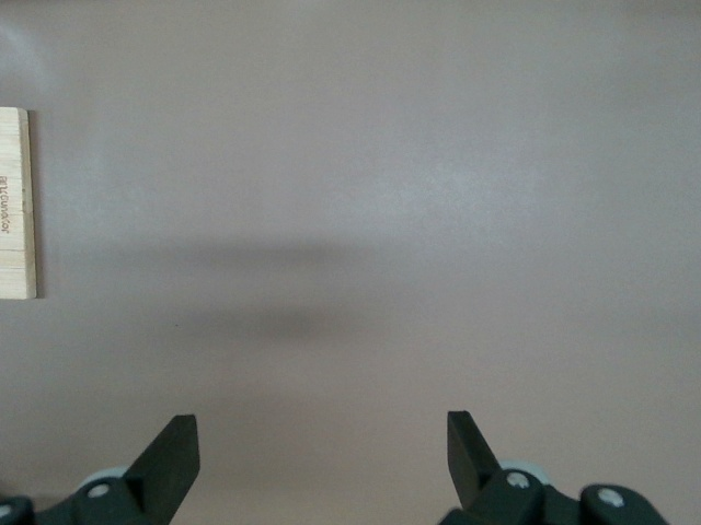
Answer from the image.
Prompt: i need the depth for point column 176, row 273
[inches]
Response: Approximately 21.3 inches.

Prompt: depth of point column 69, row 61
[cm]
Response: Point column 69, row 61 sits about 52.0 centimeters away.

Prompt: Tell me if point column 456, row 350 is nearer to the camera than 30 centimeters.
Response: No.

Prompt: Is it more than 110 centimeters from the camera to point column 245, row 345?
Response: No.

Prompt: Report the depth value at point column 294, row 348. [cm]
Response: Depth: 54.4 centimeters.

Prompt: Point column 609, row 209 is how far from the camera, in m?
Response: Estimated at 0.513 meters.

